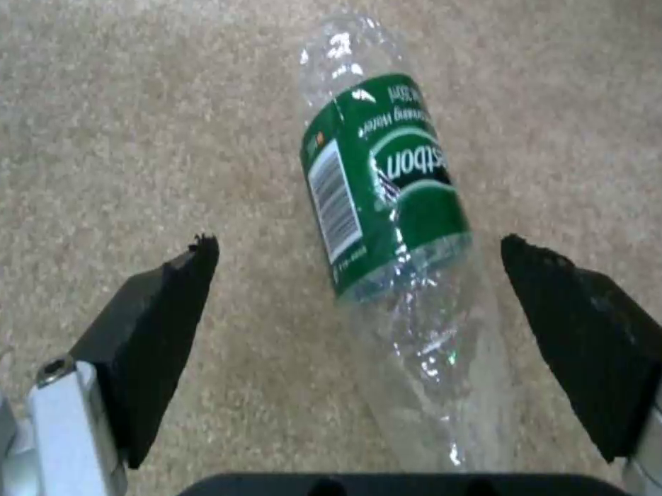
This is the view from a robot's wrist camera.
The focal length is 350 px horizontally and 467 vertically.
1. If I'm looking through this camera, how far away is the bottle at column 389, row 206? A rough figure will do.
0.12 m
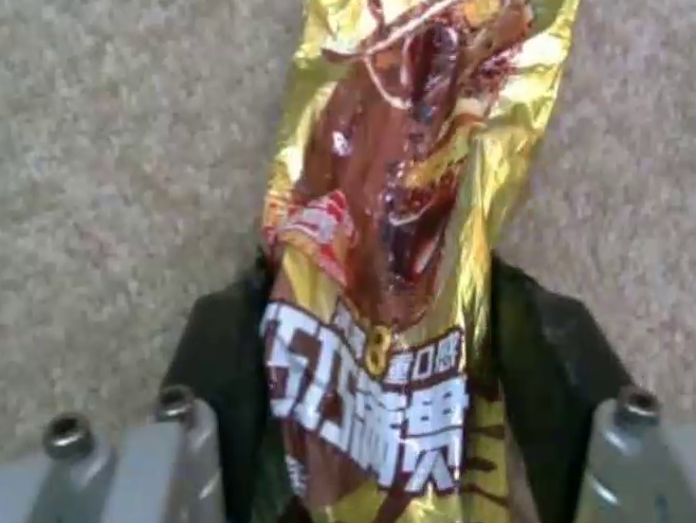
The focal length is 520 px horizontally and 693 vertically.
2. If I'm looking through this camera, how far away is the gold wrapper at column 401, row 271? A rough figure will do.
0.11 m
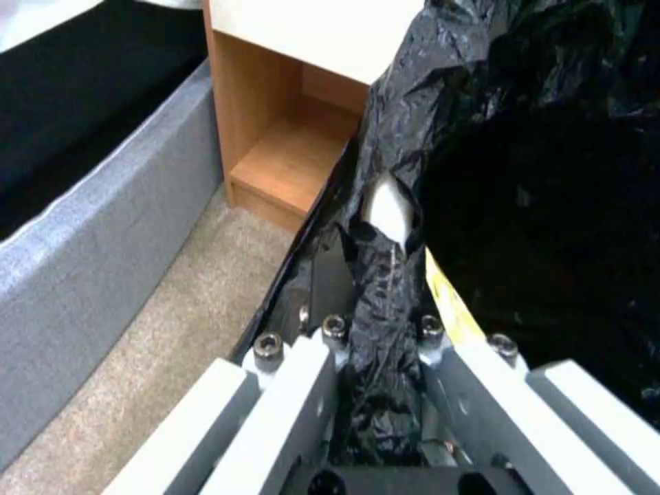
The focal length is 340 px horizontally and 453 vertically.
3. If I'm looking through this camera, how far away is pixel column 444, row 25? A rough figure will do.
0.12 m
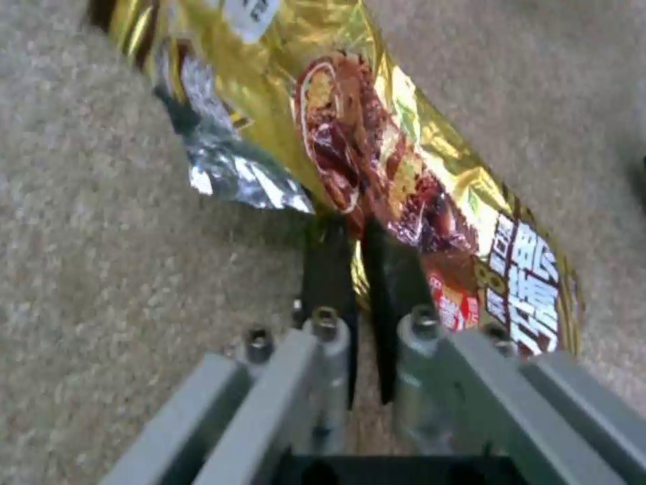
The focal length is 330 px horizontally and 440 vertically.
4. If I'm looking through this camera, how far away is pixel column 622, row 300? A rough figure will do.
0.15 m
